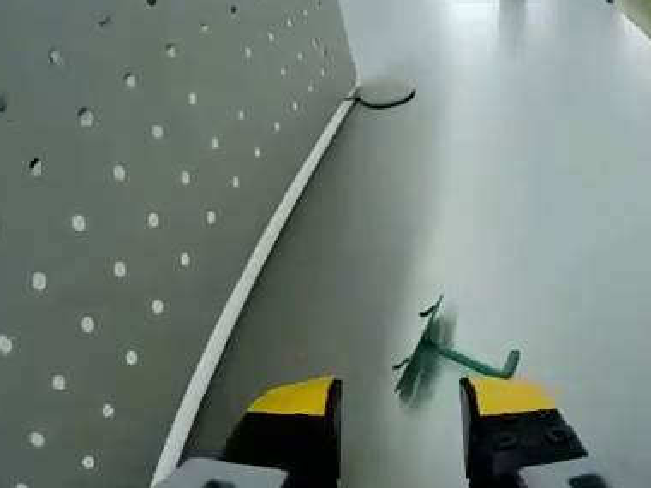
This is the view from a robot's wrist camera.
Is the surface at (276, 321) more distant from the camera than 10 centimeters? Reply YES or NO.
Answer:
YES
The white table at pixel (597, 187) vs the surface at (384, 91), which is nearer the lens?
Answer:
the white table at pixel (597, 187)
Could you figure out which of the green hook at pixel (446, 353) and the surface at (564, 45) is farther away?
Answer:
the surface at (564, 45)
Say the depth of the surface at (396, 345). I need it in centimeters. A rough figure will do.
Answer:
15 centimeters
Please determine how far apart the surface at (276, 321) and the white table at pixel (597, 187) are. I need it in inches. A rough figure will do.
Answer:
8 inches
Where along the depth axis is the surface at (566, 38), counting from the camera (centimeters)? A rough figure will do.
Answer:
30 centimeters
